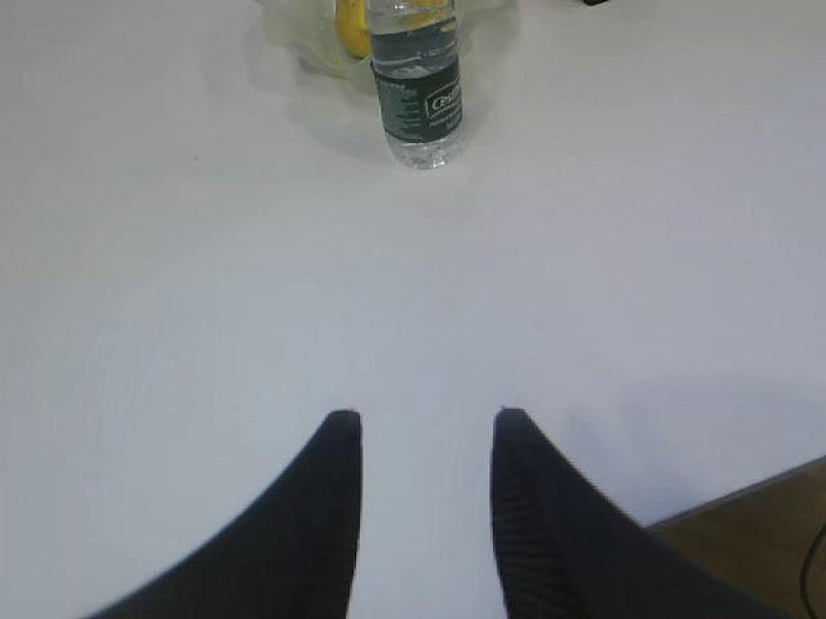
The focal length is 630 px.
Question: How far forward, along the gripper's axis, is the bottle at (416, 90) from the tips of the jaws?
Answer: Roughly 33.6 cm.

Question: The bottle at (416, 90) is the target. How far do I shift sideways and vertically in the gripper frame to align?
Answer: Left by 0.3 cm, up by 4.4 cm.

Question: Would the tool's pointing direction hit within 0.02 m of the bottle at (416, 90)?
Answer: nope

